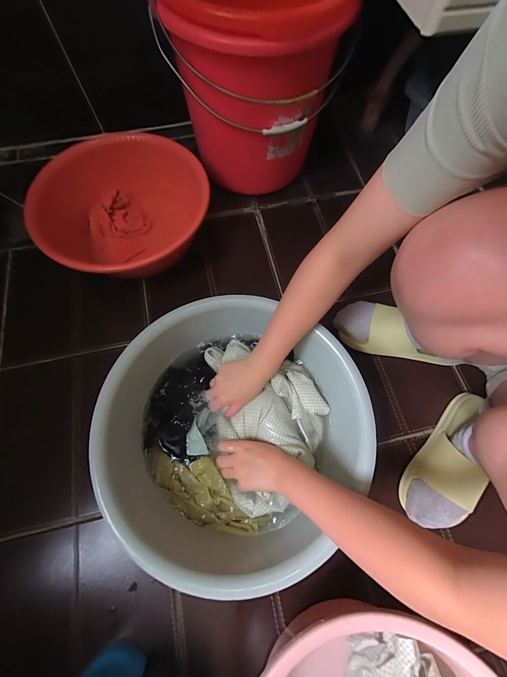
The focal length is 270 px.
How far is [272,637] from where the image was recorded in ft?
1.324

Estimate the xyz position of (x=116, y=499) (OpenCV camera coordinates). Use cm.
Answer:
(-18.8, 22.1, 36.7)

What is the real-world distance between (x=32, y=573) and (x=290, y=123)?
0.972m

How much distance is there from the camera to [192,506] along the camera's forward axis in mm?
416

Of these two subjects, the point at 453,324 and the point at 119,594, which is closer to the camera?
the point at 453,324

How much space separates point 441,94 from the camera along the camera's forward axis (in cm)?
18.9

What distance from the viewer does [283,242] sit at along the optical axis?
70.8cm

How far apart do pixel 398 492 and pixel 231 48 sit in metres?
0.759

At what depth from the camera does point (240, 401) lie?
1.512 ft

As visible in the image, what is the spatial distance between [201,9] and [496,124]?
44.7cm

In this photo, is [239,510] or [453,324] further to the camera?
[239,510]

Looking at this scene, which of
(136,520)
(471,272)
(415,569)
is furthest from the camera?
(136,520)

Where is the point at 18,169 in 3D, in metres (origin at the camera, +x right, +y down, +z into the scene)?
(-0.648, -0.466, 0.735)

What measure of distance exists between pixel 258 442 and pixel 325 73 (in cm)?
67.7

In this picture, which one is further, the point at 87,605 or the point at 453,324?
the point at 87,605

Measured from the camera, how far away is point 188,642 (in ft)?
1.341

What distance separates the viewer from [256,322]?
518 millimetres

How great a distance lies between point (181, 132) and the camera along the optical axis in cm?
78.2

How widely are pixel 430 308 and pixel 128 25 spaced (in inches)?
34.19

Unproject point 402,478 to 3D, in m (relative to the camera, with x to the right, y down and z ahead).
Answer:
(0.262, 0.246, 0.470)

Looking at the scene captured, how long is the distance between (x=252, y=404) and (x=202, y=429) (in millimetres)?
95

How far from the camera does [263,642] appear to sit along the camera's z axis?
1.321ft

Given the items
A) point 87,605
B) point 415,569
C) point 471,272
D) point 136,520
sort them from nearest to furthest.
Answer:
1. point 471,272
2. point 415,569
3. point 136,520
4. point 87,605
